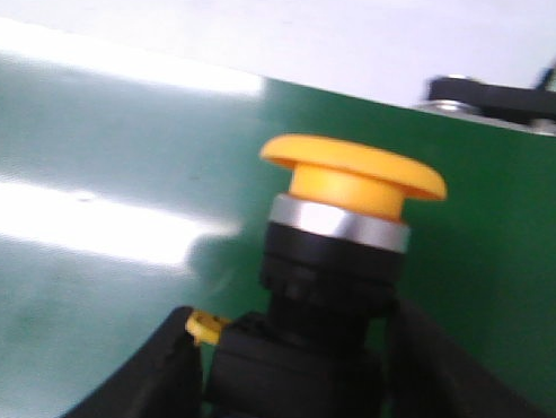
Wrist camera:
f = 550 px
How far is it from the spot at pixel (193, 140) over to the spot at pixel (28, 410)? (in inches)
4.5 in
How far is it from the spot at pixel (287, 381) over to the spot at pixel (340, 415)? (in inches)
0.4 in
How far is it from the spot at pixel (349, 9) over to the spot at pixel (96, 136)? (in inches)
6.2 in
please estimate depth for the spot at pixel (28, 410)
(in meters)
0.203 m
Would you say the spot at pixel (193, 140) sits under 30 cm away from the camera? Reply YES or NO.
YES
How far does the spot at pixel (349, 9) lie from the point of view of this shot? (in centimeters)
29.7 cm
